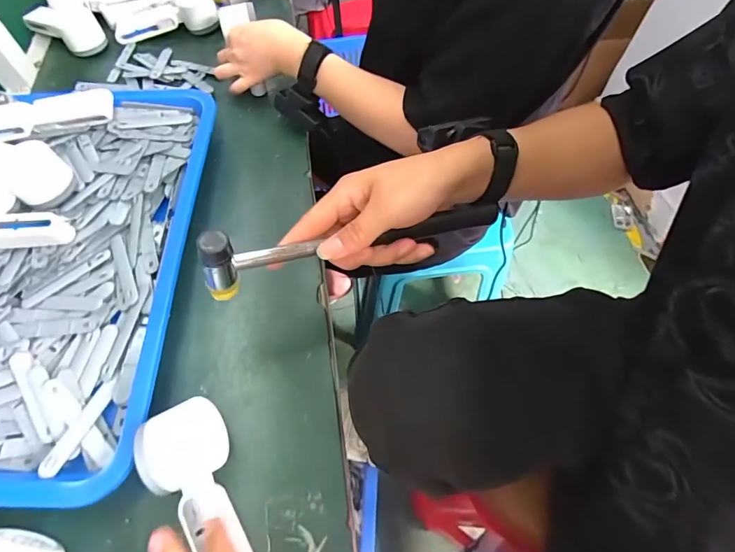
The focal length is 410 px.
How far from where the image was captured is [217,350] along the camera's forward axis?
40.7cm

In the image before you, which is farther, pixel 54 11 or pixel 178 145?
pixel 54 11

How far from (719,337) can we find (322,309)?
0.306 metres

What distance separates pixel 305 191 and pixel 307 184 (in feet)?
0.033

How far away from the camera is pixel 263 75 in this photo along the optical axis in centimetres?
52.2

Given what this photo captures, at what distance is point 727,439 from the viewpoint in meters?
0.299

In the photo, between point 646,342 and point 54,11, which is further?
point 54,11

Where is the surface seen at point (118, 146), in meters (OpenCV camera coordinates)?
(-0.327, -0.169, 0.507)

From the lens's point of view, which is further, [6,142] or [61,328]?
[6,142]

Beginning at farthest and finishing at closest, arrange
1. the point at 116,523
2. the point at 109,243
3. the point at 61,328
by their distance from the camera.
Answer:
the point at 109,243, the point at 61,328, the point at 116,523

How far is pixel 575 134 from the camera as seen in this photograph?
1.250 feet

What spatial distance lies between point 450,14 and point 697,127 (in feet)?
0.747

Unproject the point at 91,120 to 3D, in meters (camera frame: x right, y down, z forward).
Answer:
(-0.360, -0.202, 0.500)

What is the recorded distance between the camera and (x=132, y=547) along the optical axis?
1.089ft

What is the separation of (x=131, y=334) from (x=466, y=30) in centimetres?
43.4

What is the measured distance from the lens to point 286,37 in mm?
483

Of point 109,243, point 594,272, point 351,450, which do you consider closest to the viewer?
point 109,243

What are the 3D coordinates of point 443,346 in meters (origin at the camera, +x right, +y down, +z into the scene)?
(0.050, 0.046, 0.288)

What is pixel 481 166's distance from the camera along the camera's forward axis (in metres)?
0.342

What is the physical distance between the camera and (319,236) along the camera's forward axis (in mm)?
324

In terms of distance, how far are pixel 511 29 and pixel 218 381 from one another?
0.420 m

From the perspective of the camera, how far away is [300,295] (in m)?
0.431

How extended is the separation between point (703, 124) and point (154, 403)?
49.4 centimetres
